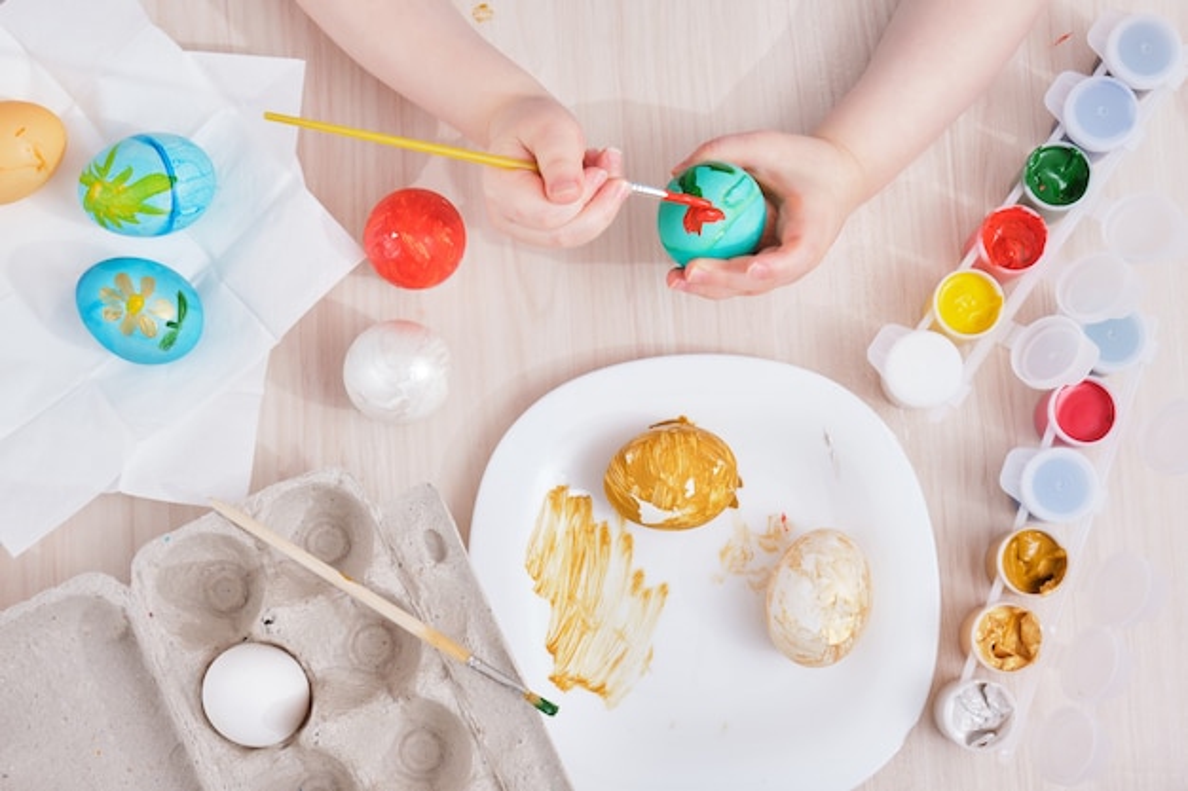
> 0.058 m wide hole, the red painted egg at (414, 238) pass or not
Yep.
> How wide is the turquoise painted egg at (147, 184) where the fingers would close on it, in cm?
4.2 cm.
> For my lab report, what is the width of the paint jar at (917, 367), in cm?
3.5 cm.
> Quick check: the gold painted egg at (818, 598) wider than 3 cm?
Yep.
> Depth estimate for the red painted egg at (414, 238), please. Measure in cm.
72.6 cm.
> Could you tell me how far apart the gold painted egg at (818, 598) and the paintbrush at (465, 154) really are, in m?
0.225 m.
